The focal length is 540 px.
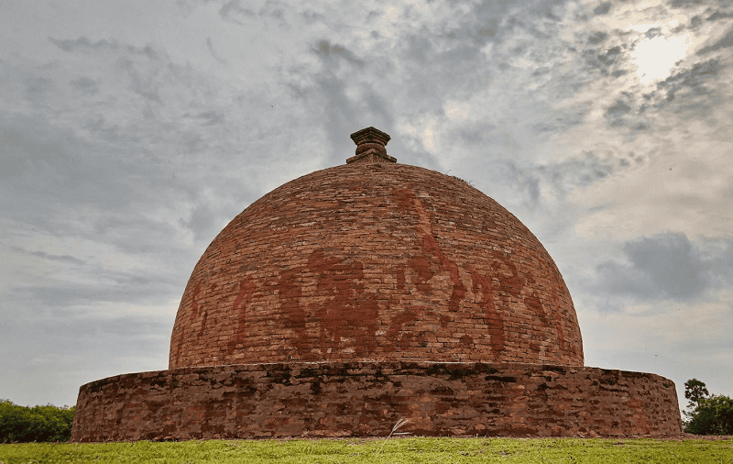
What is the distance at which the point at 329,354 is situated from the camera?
798 centimetres

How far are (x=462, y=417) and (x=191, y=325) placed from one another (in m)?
5.43

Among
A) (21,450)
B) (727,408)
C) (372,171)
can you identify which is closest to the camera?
(21,450)

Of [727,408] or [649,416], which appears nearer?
[649,416]

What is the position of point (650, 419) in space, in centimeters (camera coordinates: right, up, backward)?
(421, -278, -794)

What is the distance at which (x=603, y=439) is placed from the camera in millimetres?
6684

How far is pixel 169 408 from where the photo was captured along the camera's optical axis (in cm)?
723

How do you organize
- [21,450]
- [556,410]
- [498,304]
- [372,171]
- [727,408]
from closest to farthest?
[21,450]
[556,410]
[498,304]
[372,171]
[727,408]

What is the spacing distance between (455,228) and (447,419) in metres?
3.77

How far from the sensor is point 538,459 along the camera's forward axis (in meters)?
4.97

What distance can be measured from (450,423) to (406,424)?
558mm

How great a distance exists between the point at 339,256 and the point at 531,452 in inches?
174

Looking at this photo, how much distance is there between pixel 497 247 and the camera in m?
9.67

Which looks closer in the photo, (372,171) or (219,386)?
(219,386)

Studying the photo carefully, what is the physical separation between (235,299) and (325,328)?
1.93 metres

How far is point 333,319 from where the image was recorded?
820 cm

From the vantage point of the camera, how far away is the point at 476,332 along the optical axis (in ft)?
27.4

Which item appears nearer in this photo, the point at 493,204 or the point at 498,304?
the point at 498,304

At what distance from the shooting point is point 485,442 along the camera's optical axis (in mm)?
5918

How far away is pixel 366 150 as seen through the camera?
13.2 metres

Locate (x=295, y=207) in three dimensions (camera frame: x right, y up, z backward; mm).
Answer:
(-1339, 458, -10102)

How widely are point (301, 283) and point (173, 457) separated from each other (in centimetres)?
377

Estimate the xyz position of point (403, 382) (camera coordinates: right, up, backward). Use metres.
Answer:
(0.47, -1.90, -6.74)
